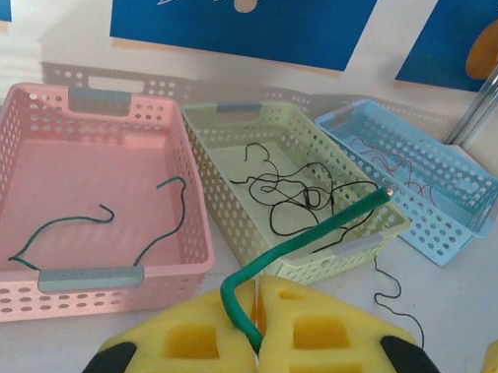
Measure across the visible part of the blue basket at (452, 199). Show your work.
Actual span ≈ 29.3 cm
Opposite edges: (318, 117), (486, 234)
Apparent span = √((486 - 318)² + (234 - 117)²) = 205 px
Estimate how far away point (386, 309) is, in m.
0.47
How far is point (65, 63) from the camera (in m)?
0.56
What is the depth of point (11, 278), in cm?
28.8
